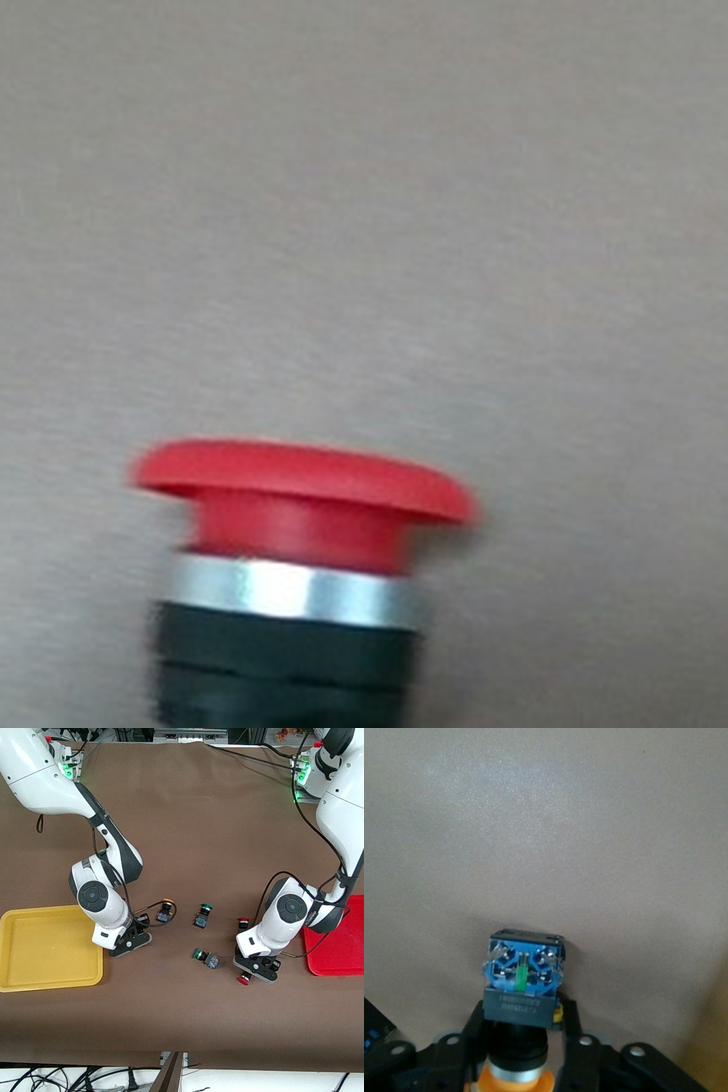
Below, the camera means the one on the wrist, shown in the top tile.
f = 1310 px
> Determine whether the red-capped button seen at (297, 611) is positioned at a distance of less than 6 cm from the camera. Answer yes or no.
no
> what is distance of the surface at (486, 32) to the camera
17.9 cm
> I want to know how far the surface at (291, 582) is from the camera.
13.1 cm
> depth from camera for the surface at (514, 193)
17.5 cm
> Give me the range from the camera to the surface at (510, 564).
16.6 cm
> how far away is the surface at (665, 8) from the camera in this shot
18.0 cm
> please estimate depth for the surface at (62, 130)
17.7 cm
